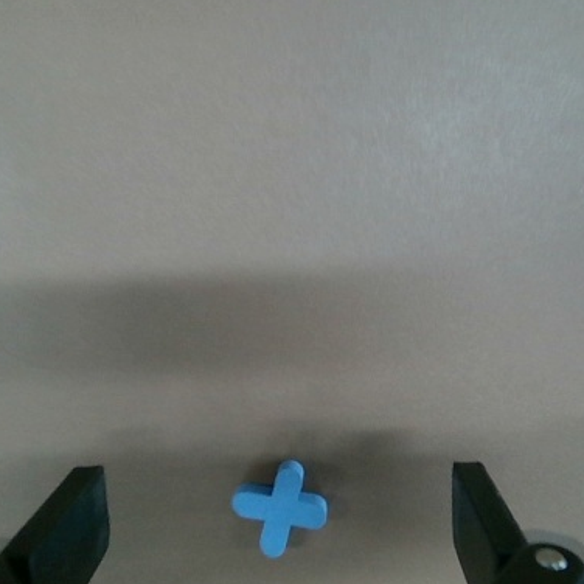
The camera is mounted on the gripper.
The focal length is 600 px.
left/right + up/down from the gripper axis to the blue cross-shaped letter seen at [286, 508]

1mm right / 21mm down

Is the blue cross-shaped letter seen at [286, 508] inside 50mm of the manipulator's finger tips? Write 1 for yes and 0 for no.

1

